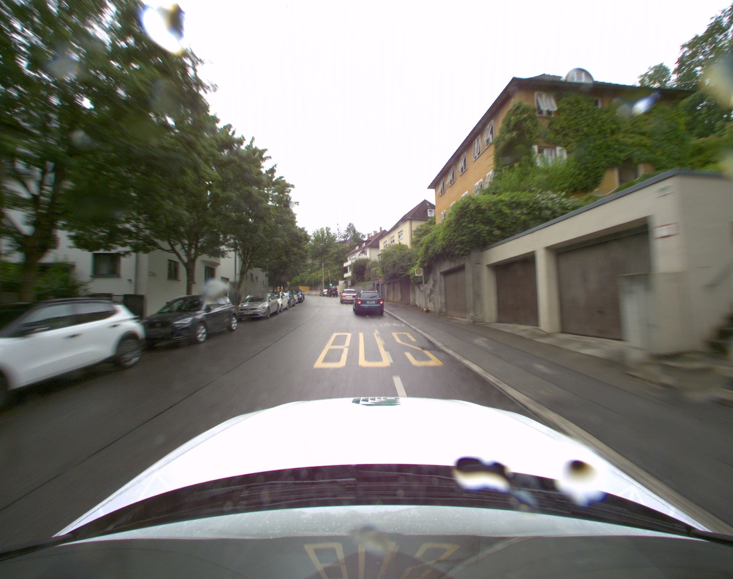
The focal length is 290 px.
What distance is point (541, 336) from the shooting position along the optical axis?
753cm

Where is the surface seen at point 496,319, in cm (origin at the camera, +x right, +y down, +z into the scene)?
(485, 110, 1075)

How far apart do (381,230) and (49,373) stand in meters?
67.4

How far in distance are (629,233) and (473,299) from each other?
608cm

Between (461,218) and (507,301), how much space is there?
371 centimetres

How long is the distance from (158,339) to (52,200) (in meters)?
4.17

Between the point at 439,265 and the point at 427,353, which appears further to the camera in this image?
the point at 439,265

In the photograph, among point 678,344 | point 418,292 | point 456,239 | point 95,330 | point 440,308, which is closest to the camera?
point 678,344

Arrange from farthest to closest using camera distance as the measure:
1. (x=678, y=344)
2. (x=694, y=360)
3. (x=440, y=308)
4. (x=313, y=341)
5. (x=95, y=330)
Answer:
(x=440, y=308), (x=313, y=341), (x=95, y=330), (x=678, y=344), (x=694, y=360)

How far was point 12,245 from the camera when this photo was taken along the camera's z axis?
6858 mm

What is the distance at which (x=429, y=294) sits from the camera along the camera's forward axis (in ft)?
57.8

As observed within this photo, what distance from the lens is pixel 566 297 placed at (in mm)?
7554

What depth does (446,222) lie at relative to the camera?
12988mm

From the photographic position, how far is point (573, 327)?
7.28m

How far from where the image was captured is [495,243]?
1079 centimetres

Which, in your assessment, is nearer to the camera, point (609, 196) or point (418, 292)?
point (609, 196)

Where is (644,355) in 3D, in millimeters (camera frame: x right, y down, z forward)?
(4323, 1018, 4466)

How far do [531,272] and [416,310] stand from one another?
10.0 m

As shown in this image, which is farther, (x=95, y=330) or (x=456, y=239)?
(x=456, y=239)

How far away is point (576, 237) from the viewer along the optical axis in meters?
6.81

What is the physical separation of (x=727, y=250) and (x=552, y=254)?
10.6 feet

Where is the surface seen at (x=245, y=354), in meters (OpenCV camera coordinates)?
(-2.87, 1.53, 7.05)

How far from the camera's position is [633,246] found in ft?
18.8
